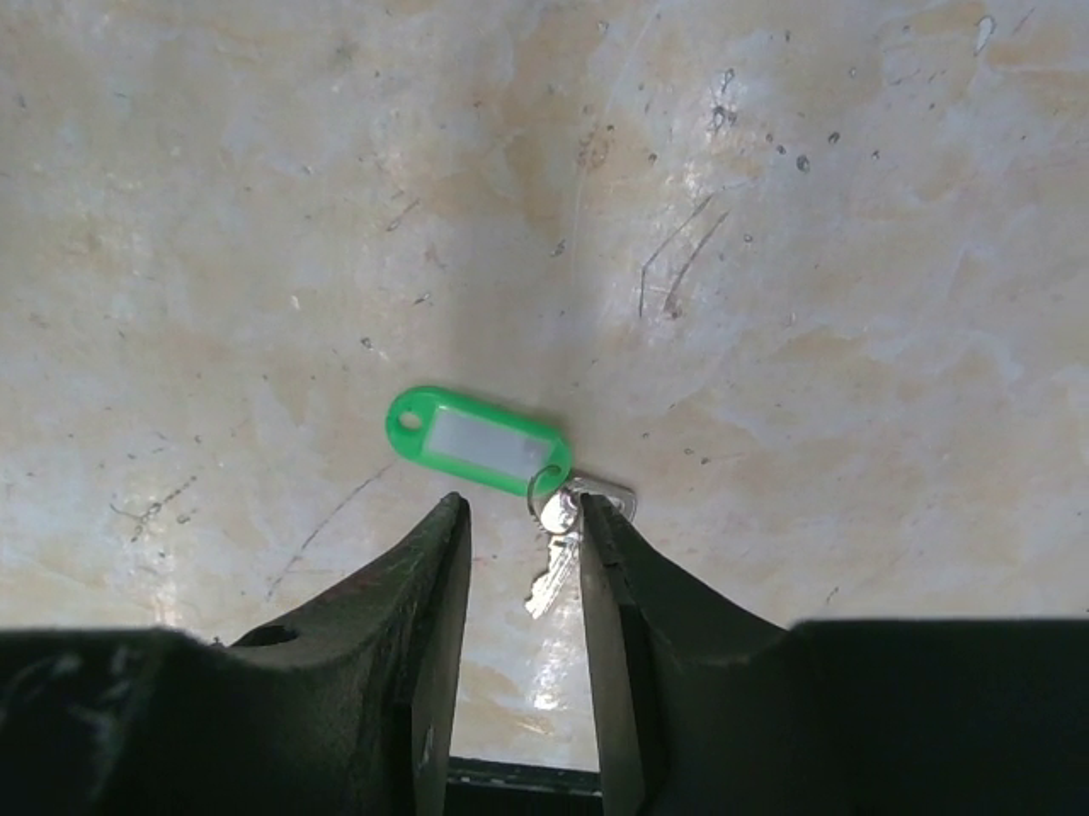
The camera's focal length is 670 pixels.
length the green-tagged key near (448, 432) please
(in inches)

1.9 in.

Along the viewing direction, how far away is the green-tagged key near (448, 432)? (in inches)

It's about 6.7 in away.

